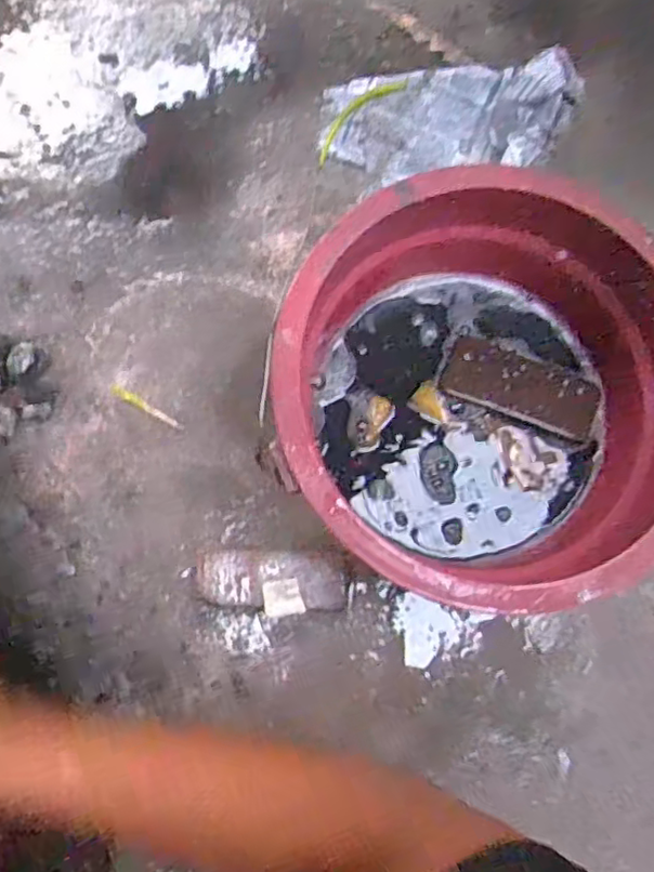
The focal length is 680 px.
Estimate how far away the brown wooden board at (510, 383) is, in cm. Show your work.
Edge pixels: (446, 358), (596, 416)
Actual size ≈ 11.7 cm
Size in the image = √((596 - 446)² + (416 - 358)²) = 161 px
Depth = focal length × actual size / size in the image = 680 × 11.7 / 161 = 49.4 cm
